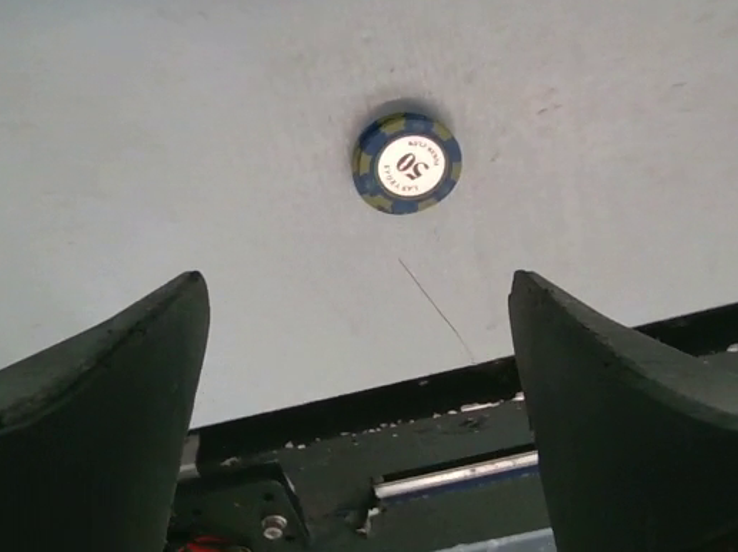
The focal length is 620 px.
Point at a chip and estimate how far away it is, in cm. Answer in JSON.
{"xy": [408, 153], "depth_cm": 24.0}
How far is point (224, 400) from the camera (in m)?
0.305
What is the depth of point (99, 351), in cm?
9.4
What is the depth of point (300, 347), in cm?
29.2
